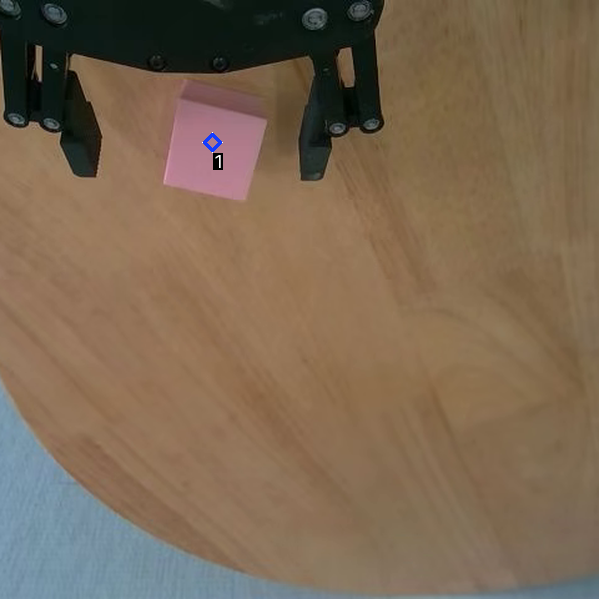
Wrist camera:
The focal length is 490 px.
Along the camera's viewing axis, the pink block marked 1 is 17 cm out.
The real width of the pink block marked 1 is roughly 3 cm.
